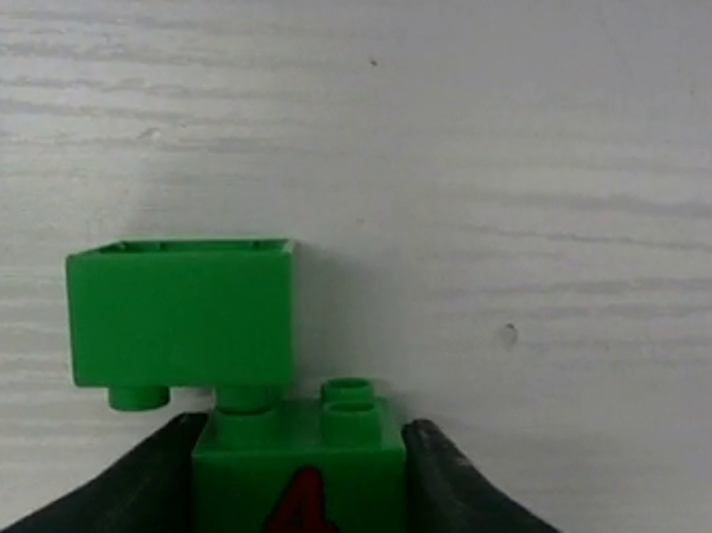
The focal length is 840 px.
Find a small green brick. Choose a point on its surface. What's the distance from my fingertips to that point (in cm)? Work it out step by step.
Where the fingertips would meet: at (299, 434), depth ≈ 14.9 cm
Small green brick: at (299, 480), depth ≈ 12.1 cm
Forward = object depth − fingertip depth = 12.1 − 14.9 = -2.8 cm
Right of the fingertips ≈ 0.1 cm
Down from the fingertips ≈ 0.4 cm
Straight-line distance = √(forward² + right² + down²) = √((-2.8)² + 0.1² + 0.4²) = 2.8 cm
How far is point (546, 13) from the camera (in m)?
0.136
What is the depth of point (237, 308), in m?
0.116
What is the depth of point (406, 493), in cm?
12.0
